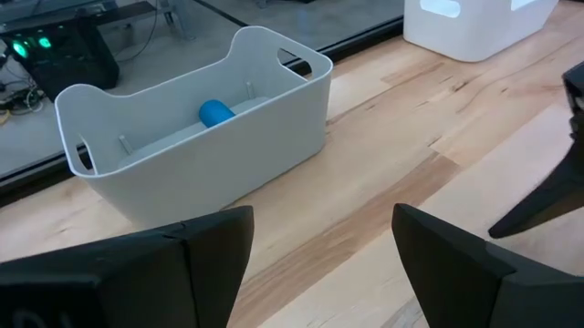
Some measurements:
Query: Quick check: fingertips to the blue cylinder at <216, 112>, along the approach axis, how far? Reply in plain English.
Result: In the gripper's forward direction, the gap from the tips to the blue cylinder at <216, 112> measures 21 centimetres.
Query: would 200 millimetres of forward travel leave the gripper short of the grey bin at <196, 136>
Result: No.
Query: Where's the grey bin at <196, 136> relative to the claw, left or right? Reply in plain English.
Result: The lateral correction needed for the grey bin at <196, 136> is to the left.
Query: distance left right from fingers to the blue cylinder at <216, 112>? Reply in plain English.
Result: The left/right displacement of the blue cylinder at <216, 112> relative to the tool tip is 9 centimetres to the left.
